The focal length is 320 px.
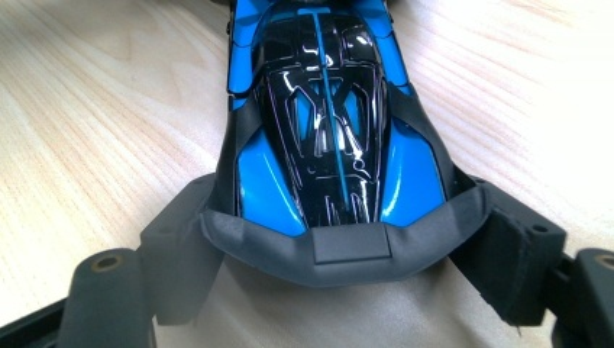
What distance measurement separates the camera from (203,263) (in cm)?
7.1

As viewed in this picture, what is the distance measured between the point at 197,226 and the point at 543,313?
0.076 metres

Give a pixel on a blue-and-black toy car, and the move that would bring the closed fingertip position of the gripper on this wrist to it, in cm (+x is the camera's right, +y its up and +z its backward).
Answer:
(329, 123), offset (-0.2, 2.0, 2.5)

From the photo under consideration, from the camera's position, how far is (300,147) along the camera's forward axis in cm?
8.6

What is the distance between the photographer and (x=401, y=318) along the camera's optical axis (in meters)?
0.092

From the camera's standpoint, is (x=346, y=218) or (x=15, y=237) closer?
(x=346, y=218)

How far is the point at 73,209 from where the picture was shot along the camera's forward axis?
0.362 ft

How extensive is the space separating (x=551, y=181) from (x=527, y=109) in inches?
1.36

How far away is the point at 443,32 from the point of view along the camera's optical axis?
0.156 meters

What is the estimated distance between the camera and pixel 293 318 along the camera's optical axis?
0.092 m

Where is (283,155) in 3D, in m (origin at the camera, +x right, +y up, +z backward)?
(-0.006, 0.005, -0.086)

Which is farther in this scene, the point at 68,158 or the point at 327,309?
the point at 68,158

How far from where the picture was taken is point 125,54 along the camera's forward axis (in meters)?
0.151

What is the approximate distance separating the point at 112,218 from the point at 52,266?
2.2cm

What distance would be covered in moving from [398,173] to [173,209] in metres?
0.056

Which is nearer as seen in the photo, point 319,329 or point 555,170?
point 319,329

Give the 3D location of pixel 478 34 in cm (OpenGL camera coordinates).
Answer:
(8.6, 6.9, -15.5)

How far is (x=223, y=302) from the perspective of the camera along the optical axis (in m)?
0.095
